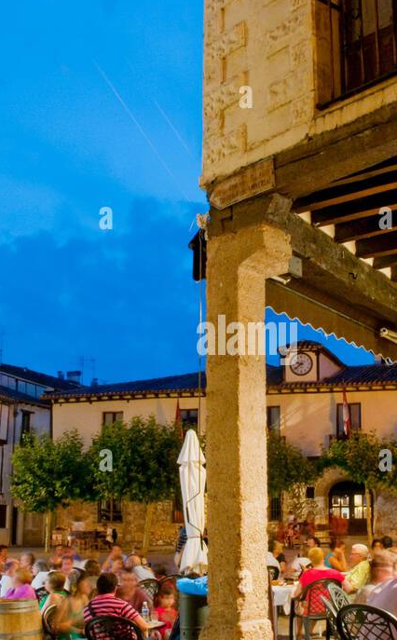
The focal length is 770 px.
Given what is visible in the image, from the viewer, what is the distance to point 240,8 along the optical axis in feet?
21.1

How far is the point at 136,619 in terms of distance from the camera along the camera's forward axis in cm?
681

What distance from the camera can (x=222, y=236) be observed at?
6.15m

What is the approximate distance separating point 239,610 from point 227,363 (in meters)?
1.75

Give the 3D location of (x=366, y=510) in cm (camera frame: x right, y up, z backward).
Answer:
(682, -775, -3056)

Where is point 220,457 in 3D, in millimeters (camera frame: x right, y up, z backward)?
(161, -1008, -5589)

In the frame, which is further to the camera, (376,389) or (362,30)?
(376,389)

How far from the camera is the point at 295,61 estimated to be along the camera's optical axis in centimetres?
585

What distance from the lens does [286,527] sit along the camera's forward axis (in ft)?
96.6

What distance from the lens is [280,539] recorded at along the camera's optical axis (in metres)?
27.4

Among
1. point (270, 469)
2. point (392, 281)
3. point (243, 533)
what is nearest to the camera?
point (243, 533)

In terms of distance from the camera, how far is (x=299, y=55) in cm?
582

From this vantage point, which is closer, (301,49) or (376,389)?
(301,49)

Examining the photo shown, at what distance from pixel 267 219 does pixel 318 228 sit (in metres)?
0.82

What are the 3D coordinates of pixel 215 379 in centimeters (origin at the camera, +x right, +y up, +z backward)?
(13, -45, -575)

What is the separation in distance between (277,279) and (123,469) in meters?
24.8

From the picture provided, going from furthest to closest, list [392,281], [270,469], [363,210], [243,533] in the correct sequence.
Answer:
[270,469] → [392,281] → [363,210] → [243,533]

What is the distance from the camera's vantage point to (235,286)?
5.86 metres

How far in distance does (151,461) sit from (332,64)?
2602cm

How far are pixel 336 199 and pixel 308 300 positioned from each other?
1.65 m

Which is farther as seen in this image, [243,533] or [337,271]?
[337,271]

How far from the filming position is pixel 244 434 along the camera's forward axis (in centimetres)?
555

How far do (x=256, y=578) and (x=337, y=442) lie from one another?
24173mm
